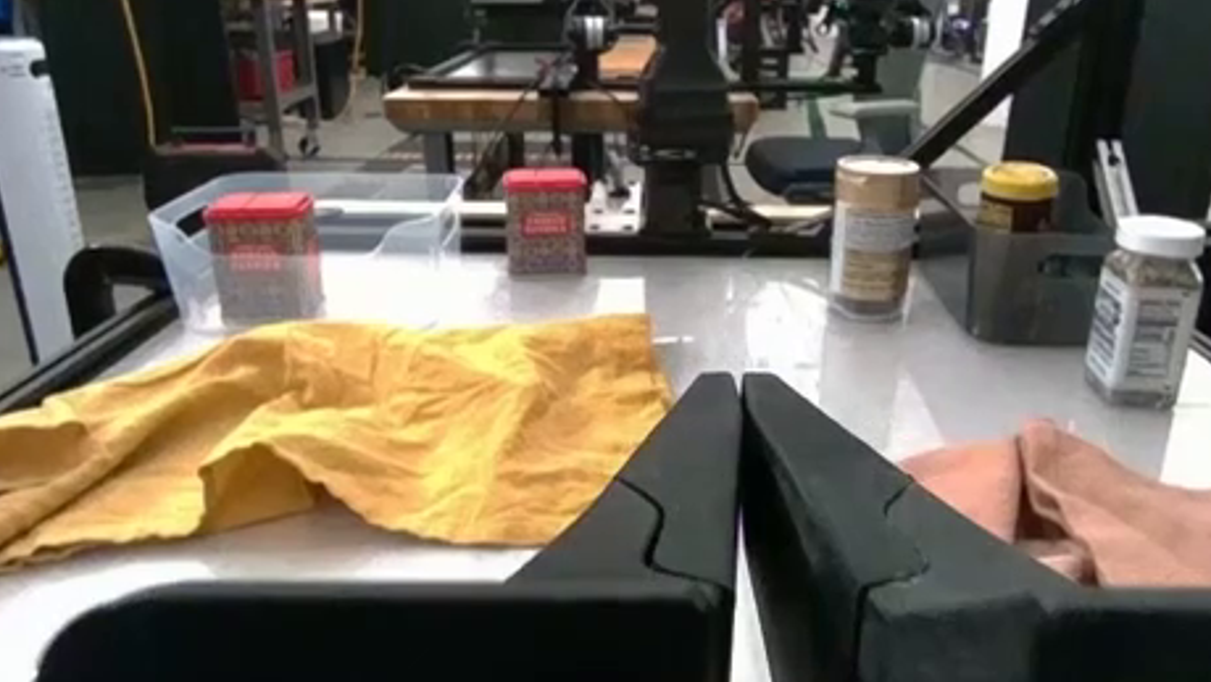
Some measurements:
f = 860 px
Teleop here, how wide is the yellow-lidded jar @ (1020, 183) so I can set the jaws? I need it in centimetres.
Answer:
4.3 centimetres
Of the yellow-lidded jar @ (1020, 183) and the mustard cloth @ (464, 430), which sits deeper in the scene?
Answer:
the yellow-lidded jar
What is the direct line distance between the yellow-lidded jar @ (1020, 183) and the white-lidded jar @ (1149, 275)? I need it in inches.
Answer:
4.4 inches
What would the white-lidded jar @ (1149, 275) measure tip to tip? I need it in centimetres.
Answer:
11.1 centimetres
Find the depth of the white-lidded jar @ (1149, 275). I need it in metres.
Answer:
0.477 metres
